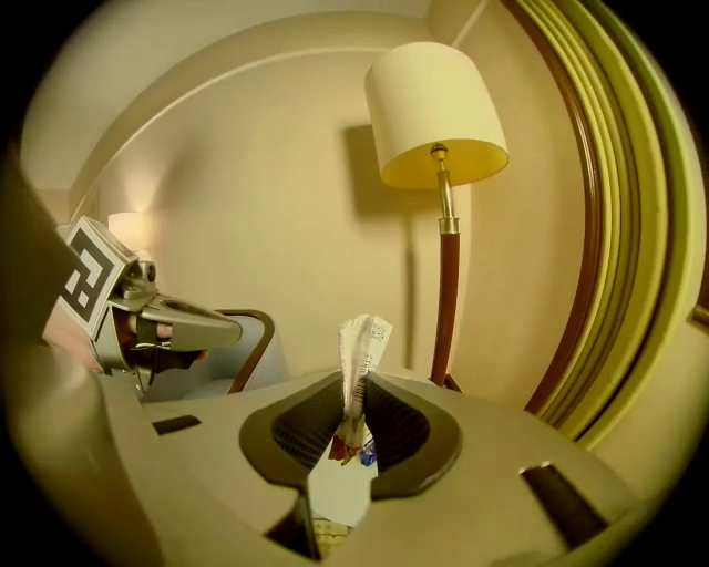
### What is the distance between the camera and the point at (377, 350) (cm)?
10.7

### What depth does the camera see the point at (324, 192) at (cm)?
67.8

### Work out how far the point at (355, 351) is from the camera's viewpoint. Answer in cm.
10.6

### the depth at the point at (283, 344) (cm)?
87.4

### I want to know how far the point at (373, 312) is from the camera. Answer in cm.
85.5

